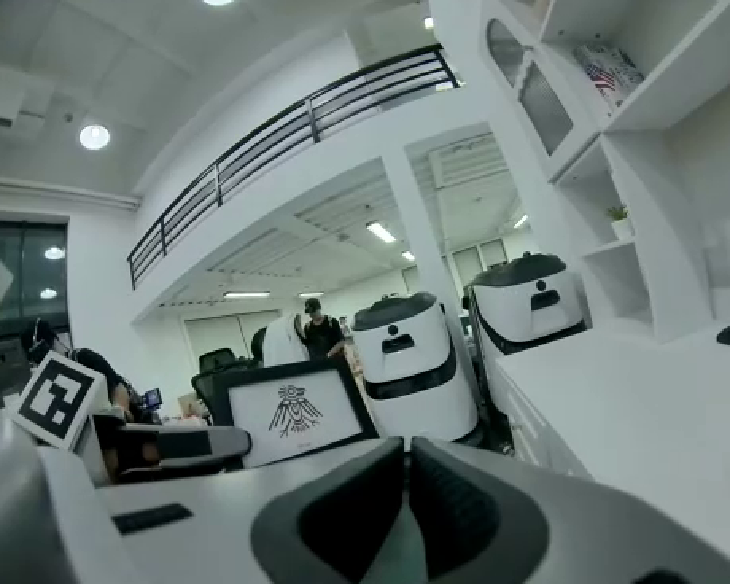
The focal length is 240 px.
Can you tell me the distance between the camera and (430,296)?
1.316 metres

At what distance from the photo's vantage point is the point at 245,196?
2.673m

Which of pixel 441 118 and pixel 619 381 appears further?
pixel 441 118

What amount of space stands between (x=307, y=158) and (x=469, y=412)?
8.688 ft

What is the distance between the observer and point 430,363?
3.764 ft

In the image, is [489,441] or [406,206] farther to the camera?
[406,206]

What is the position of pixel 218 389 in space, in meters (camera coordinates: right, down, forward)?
(-0.150, 0.092, 0.216)

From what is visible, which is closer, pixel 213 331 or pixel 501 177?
pixel 501 177

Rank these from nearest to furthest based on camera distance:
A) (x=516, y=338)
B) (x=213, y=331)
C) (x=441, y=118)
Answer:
1. (x=516, y=338)
2. (x=441, y=118)
3. (x=213, y=331)

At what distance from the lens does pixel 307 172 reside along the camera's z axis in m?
2.356

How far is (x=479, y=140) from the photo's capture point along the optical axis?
2368 mm

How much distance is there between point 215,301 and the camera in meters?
5.381

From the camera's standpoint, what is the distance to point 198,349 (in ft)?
16.078

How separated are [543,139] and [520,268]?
0.643 metres

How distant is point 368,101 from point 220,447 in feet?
10.248

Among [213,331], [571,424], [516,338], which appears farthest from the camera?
[213,331]

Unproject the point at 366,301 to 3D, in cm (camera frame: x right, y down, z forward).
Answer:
(3.2, 21.9, 560.7)

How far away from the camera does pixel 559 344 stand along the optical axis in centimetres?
56.6

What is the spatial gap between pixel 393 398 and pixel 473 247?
4693mm

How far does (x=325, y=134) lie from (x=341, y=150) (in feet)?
1.746

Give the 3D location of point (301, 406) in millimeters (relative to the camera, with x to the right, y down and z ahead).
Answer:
(-69, 117, 232)

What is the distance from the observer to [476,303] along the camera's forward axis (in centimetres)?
130.2

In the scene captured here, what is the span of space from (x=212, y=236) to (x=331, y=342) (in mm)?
2037
